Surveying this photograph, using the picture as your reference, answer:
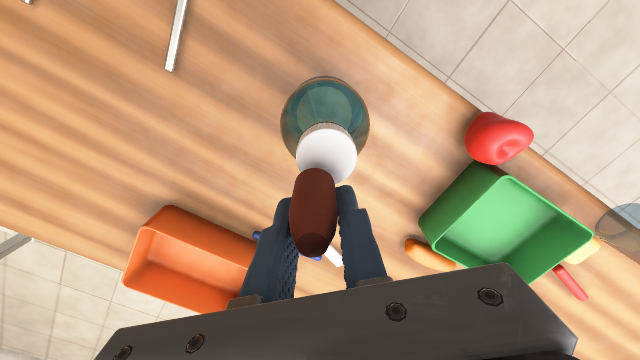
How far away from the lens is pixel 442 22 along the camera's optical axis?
893 millimetres

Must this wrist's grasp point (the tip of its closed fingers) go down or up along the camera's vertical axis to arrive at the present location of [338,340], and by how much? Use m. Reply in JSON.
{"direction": "down", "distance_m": 0.020}

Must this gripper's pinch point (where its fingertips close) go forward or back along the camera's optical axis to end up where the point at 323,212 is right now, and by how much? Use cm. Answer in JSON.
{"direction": "back", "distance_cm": 4.2}

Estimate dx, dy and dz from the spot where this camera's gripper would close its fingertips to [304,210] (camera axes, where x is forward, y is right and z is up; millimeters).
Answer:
(-41, -6, 2)

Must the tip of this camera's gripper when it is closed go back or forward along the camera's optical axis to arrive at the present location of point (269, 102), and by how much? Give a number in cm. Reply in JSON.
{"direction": "forward", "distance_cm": 12.4}

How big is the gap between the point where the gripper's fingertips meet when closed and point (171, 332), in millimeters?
99

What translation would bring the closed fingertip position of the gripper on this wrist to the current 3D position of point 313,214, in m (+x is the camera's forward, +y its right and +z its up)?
(-0.044, -0.002, 0.000)

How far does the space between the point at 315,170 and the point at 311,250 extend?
0.187ft

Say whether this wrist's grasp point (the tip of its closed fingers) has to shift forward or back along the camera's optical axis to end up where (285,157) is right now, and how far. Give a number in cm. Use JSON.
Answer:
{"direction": "forward", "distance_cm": 15.3}

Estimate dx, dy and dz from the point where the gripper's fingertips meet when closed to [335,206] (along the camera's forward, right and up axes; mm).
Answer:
(-30, 9, 2)

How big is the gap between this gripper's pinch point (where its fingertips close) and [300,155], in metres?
0.034

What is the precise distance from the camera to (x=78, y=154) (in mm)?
306

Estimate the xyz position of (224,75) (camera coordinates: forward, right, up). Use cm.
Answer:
(26.5, -10.4, 11.4)

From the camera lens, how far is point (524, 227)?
34.8 cm

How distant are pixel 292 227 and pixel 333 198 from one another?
2.8 centimetres

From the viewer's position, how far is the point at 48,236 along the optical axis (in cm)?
36.4

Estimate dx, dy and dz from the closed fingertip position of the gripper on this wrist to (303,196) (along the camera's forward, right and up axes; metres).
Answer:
(-0.032, -0.007, 0.007)

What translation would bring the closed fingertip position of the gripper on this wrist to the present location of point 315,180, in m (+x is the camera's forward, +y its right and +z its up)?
(-0.019, -0.001, 0.015)

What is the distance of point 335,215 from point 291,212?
2.2 cm

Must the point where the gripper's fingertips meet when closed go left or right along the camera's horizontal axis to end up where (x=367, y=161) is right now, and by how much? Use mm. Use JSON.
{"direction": "right", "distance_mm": 61}
